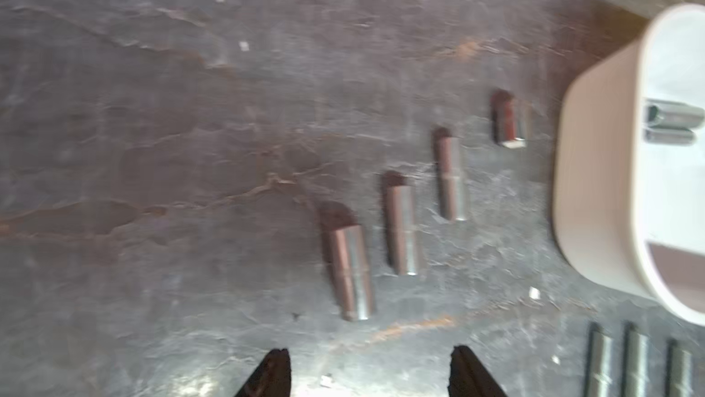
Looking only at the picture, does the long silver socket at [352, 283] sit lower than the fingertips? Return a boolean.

false

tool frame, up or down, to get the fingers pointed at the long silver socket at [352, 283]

down

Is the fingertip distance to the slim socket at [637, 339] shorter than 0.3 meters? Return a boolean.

true

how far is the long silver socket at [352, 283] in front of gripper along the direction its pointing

roughly 61 millimeters

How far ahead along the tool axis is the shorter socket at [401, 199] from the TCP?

roughly 92 millimeters

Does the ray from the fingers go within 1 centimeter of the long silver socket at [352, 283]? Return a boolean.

false

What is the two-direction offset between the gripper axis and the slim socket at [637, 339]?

right by 189 millimeters and down by 98 millimeters

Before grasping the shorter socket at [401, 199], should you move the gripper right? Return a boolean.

true

